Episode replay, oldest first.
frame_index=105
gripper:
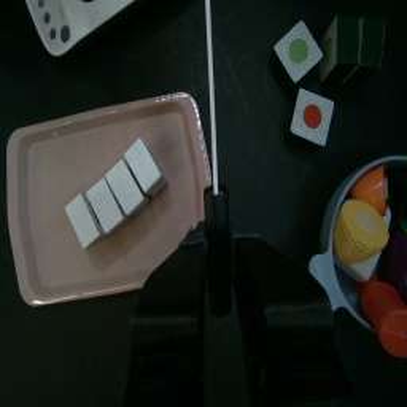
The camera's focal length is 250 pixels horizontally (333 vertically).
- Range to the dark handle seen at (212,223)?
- 116 mm
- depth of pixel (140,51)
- 274 mm
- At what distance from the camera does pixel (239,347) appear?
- 259 mm
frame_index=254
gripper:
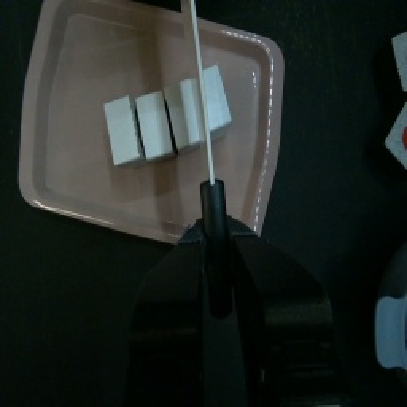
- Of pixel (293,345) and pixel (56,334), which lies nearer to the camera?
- pixel (293,345)
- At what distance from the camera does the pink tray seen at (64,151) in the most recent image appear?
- 215 mm
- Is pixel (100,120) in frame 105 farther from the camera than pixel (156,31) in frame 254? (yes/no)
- yes
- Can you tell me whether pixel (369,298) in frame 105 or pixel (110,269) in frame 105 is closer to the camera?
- pixel (369,298) in frame 105
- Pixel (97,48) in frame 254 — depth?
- 215 mm
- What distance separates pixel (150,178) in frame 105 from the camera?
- 229 mm
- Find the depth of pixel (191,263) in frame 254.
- 96 mm
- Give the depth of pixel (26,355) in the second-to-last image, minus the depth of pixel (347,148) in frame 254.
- 42 mm
